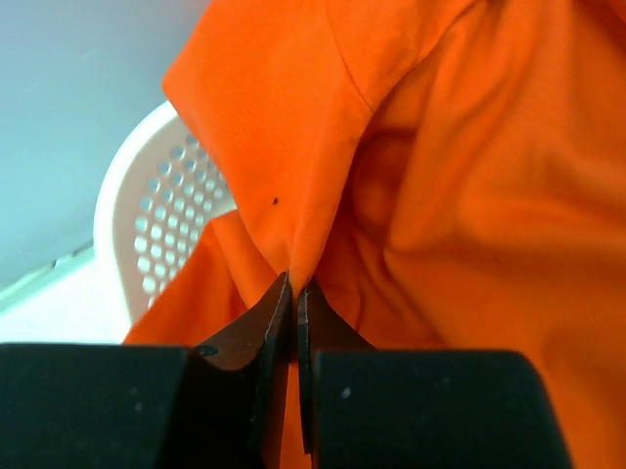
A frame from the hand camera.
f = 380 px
The large bright orange cloth t-shirt located at x=440, y=176 is it farther from camera than the white perforated plastic basket located at x=156, y=215?
[A] No
[B] Yes
A
What's the depth of the surface at x=592, y=183 in this frame?
[A] 0.053 metres
[B] 0.012 metres
[C] 0.114 metres
[D] 0.025 metres
C
Estimate depth: the surface at x=505, y=308.
[A] 0.130 metres
[B] 0.066 metres
[C] 0.033 metres
A
Which sits in front relative to the camera, the surface at x=403, y=305 or the surface at x=120, y=201?
[A] the surface at x=120, y=201
[B] the surface at x=403, y=305
B
hey which is further back, the surface at x=480, y=173 or the surface at x=247, y=118
[A] the surface at x=247, y=118
[B] the surface at x=480, y=173
A
What's the camera depth reading for the surface at x=425, y=297?
[A] 0.143 metres
[B] 0.075 metres
A
